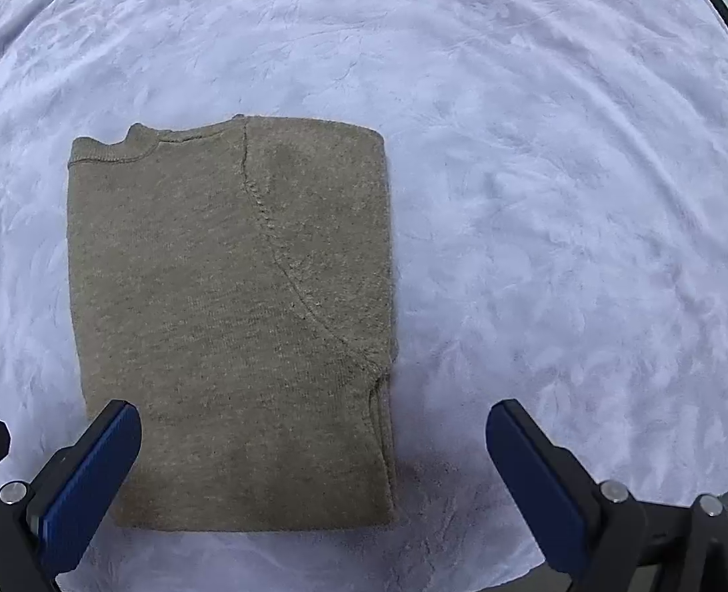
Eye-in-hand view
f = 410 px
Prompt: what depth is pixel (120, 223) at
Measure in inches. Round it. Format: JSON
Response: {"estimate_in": 9}

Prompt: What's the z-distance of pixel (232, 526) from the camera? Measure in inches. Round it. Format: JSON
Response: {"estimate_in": 8}

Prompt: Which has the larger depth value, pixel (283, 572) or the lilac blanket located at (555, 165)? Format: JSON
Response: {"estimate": "lilac blanket located at (555, 165)"}

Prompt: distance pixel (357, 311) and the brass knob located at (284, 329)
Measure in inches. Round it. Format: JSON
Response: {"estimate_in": null}

